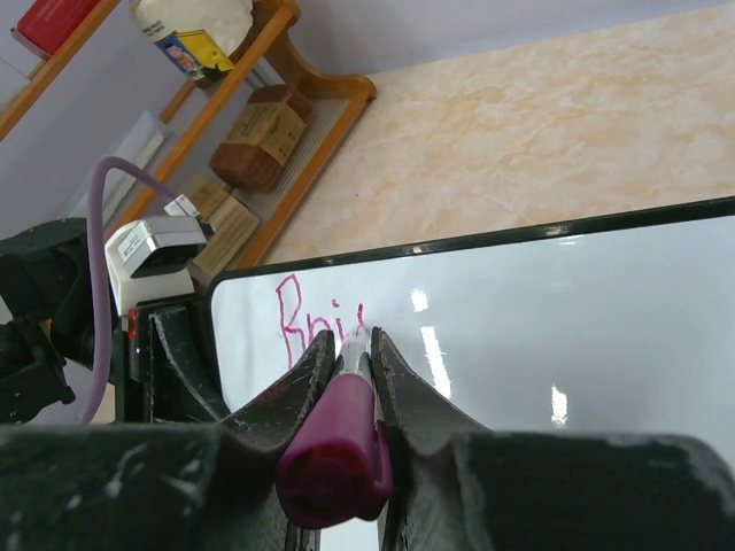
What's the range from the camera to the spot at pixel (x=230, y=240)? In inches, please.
23.0 in

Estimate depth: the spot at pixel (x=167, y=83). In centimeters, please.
72.3 cm

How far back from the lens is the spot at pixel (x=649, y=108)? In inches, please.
15.5 in

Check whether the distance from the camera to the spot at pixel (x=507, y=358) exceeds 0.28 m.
No

